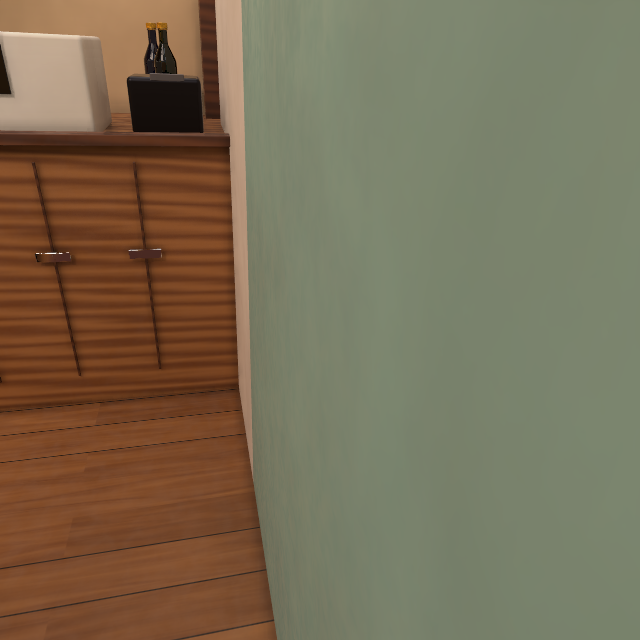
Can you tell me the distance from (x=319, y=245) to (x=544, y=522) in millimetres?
328

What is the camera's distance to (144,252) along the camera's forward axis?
160.5 cm

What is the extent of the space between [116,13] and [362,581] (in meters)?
2.235

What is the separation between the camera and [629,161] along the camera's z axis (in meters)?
0.124

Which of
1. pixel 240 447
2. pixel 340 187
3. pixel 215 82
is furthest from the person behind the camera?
pixel 215 82

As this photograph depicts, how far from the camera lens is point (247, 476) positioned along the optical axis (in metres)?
1.547

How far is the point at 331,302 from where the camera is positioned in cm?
42.7

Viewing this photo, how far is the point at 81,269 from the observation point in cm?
159.9

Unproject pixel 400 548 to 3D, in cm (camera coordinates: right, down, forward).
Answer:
(4.9, 13.8, 30.3)

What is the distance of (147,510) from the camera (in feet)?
4.655

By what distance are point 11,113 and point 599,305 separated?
5.493ft

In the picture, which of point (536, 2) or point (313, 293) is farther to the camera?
point (313, 293)

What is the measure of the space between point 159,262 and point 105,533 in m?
0.818

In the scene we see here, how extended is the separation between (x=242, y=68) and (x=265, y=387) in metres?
0.636

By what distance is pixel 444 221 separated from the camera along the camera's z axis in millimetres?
220

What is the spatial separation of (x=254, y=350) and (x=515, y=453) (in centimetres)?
102.2

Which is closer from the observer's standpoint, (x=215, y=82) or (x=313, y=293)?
(x=313, y=293)

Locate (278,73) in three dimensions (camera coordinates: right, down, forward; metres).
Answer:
(-0.050, -0.295, 0.603)

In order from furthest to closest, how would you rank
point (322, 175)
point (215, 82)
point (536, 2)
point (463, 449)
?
point (215, 82), point (322, 175), point (463, 449), point (536, 2)

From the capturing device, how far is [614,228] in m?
0.130

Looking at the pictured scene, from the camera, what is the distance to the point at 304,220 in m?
0.513

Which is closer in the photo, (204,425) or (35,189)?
(35,189)

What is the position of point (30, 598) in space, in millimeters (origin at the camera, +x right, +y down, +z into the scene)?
(-680, 655, 1183)
